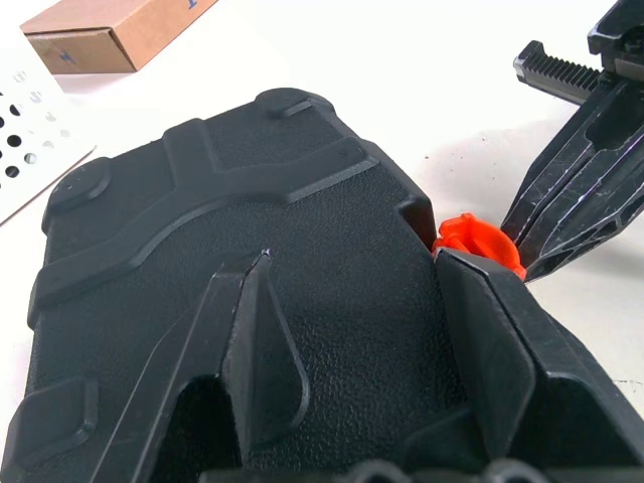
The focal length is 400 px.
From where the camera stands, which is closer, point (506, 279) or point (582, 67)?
point (506, 279)

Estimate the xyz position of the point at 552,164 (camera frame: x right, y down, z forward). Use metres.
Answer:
(0.070, -0.024, 0.119)

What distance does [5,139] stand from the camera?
0.799 feet

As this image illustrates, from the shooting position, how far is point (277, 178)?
13.7 cm

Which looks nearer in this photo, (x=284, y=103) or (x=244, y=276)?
(x=244, y=276)

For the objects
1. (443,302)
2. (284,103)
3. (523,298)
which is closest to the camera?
(523,298)

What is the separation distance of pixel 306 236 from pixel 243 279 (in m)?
0.038

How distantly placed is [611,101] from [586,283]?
5.7cm

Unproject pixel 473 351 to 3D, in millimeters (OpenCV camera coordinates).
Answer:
(30, 22, 79)

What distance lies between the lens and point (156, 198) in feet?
0.494

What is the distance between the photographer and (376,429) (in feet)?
0.270

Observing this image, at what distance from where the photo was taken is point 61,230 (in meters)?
0.151

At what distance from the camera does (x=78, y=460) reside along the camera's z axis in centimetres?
9.2

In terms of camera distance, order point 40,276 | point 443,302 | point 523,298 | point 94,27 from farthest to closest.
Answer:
1. point 94,27
2. point 40,276
3. point 443,302
4. point 523,298

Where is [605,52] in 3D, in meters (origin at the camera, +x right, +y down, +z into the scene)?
(0.089, -0.060, 0.123)

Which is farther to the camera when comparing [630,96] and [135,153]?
[135,153]

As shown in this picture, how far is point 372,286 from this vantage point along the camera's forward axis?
0.103 m

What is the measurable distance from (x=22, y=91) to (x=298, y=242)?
0.239 m

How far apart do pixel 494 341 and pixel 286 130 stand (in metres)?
0.119

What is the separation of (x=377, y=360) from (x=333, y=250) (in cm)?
3.5

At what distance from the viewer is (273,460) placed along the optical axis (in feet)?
0.265

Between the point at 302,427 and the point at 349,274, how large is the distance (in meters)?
0.040

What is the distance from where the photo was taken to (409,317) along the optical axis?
96 mm
